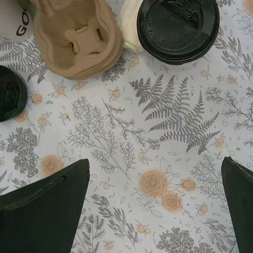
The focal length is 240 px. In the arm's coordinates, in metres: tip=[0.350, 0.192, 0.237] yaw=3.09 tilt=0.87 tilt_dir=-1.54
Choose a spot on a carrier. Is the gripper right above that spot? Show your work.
Carrier: pixel (79, 32)
Where the gripper would land: (171, 145)
Gap right in the image ≈ -0.132 m
Gap up in the image ≈ 0.165 m
Image right, in the arm's axes = (cos(yaw), sin(yaw)) = (cos(3.09), sin(3.09)) = (-0.999, 0.052)
Image up, in the arm's axes = (-sin(yaw), cos(yaw)) = (-0.052, -0.999)
Move = gap right · image right + gap up · image up = -0.132 · (-0.999, 0.052) + 0.165 · (-0.052, -0.999) = (0.123, -0.172) m
Goal = tip + move = (0.350, 0.192) + (0.123, -0.172) = (0.473, 0.020) m
Length of the move = √(0.123² + (-0.172)²) = 0.211 m
Lined up (within 0.02 m)? 0.211 ≥ 0.02, so no
